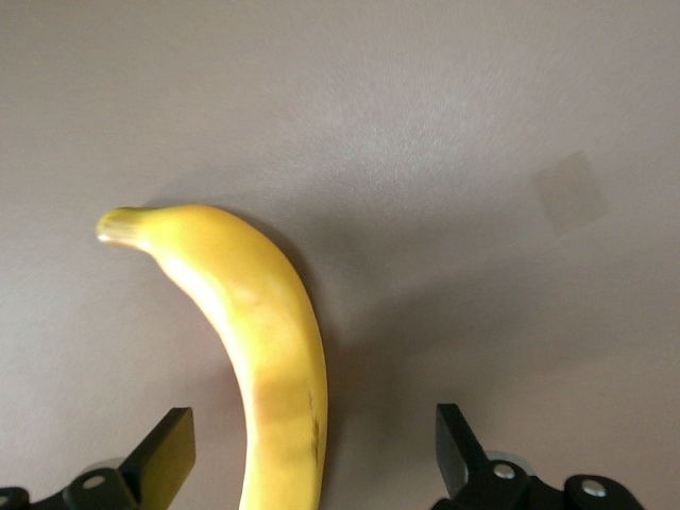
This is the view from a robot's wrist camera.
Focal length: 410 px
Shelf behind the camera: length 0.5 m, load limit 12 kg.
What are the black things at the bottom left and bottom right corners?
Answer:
They look like the two fingers of a gripper.
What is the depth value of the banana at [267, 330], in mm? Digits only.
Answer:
163
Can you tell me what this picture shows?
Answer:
A yellow banana lies on a plain greyish surface, with two black gripper fingers reaching in from the bottom corners.
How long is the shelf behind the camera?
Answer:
0.5 m long
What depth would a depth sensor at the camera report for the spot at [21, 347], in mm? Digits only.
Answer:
203
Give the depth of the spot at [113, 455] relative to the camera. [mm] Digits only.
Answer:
208
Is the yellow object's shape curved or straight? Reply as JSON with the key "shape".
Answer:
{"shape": "curved"}
